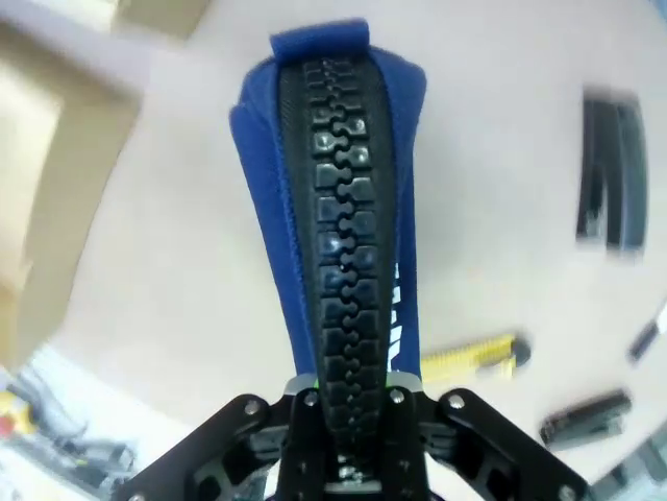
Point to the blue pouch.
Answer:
(261, 188)

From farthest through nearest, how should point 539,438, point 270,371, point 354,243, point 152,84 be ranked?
point 539,438 → point 270,371 → point 152,84 → point 354,243

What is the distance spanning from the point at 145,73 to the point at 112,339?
0.738ft

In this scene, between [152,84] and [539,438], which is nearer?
[152,84]

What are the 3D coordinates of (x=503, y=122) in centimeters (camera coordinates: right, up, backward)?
(11.0, 8.8, -21.4)

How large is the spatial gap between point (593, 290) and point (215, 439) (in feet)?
1.003

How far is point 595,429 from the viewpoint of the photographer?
1.047ft

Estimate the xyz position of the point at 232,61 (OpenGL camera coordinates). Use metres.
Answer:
(-0.061, 0.120, -0.202)

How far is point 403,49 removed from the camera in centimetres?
19.9

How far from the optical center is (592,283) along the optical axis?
0.260 meters

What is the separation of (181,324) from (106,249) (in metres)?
0.084

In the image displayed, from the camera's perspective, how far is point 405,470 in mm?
79

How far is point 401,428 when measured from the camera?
0.302 feet

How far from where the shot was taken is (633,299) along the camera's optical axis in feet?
0.875

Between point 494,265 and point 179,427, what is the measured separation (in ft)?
1.082

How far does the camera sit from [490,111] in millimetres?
212

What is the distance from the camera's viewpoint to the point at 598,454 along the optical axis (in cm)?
36.4
